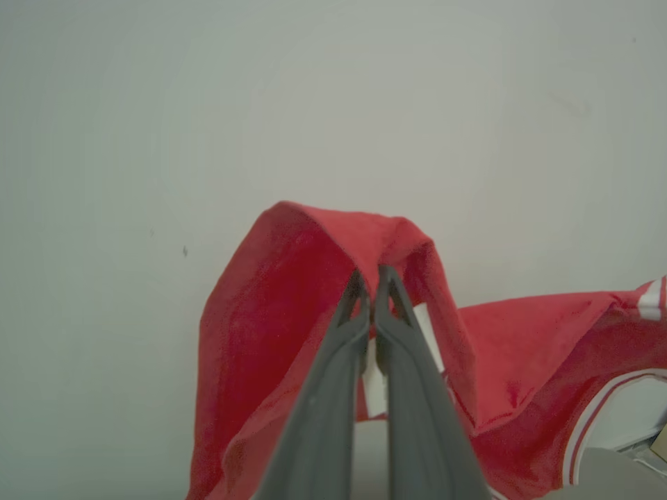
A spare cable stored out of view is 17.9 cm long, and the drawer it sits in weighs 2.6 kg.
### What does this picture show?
A gripper with dark jaws pinches a piece of red fabric with white parts in front of a plain, pale surface.

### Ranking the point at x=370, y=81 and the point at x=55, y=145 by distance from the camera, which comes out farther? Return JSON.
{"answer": "point at x=370, y=81"}

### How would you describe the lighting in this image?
Dim and soft, with muted tones.

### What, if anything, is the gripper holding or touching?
It is pinching a piece of red fabric.

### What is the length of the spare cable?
17.9 cm

